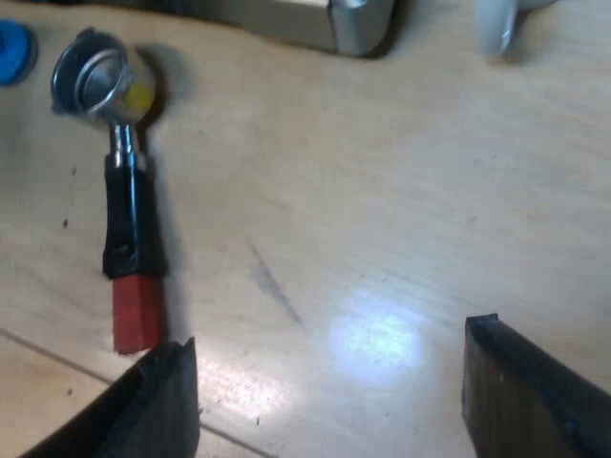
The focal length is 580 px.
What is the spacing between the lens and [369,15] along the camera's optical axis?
32.1 centimetres

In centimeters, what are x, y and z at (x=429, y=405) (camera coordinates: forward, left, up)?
(31.5, -6.2, -8.9)

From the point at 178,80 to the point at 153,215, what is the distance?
92mm

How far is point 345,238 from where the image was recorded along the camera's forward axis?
34.3cm

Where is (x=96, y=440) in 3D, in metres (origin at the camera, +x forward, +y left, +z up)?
(0.076, 0.028, -0.026)

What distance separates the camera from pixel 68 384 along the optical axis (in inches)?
14.95

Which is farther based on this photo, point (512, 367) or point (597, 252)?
point (597, 252)

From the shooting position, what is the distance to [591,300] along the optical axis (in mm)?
301

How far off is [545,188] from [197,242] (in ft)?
0.681

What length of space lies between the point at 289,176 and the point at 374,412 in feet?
0.482

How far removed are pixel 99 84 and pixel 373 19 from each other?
0.182 m

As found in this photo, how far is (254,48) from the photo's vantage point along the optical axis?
1.245ft

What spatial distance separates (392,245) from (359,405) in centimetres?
9.2

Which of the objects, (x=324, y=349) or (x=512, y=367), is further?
(x=324, y=349)

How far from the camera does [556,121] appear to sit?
0.320m

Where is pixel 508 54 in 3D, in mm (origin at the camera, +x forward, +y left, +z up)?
(333, -110, 105)

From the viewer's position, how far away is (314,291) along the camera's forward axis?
0.343 metres

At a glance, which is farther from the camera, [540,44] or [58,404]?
[58,404]

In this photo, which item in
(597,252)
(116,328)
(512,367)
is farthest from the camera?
(116,328)

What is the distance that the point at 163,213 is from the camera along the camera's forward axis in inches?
14.94

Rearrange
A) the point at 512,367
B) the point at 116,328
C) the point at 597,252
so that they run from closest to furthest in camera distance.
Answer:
the point at 512,367 < the point at 597,252 < the point at 116,328

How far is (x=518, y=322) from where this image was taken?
1.013 ft
